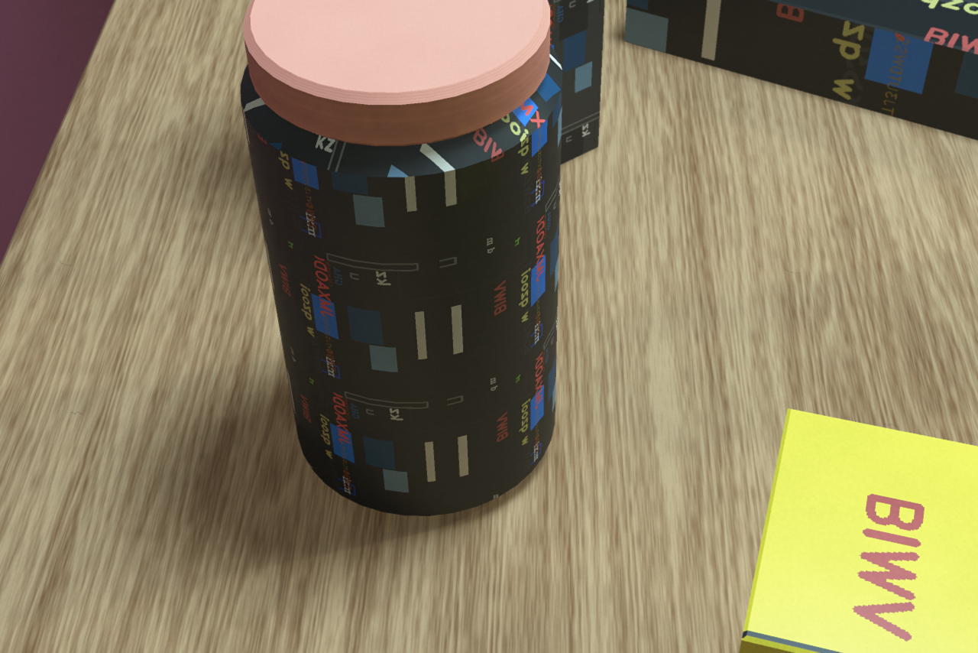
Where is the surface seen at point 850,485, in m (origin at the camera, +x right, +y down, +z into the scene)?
(0.077, 0.034, 0.301)

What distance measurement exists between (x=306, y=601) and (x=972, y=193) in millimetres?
295

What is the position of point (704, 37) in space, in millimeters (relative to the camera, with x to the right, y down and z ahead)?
(89, -120, 582)

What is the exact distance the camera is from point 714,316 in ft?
1.58

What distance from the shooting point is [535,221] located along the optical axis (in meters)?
0.36

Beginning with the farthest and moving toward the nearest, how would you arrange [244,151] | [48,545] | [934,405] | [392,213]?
[244,151], [934,405], [48,545], [392,213]

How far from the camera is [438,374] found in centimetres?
37.3

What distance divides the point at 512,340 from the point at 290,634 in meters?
0.10

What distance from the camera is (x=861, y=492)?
11.78 inches

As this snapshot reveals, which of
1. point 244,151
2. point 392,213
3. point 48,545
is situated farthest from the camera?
point 244,151

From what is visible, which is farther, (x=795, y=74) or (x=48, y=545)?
(x=795, y=74)

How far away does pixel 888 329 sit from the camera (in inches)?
18.69

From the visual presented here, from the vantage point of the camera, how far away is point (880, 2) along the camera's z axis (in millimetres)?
552

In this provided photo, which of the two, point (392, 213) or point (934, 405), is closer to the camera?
point (392, 213)

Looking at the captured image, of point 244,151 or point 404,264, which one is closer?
point 404,264

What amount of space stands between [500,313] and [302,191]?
63 mm

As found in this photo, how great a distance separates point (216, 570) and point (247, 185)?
0.592 ft

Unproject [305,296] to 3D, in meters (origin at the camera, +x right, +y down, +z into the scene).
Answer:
(-0.048, -0.008, 0.366)

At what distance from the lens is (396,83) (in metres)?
0.32

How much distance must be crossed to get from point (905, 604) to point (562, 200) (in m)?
0.28

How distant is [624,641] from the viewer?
38.9 cm

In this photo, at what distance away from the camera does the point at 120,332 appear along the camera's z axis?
18.92 inches

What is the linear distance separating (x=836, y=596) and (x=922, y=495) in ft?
0.11
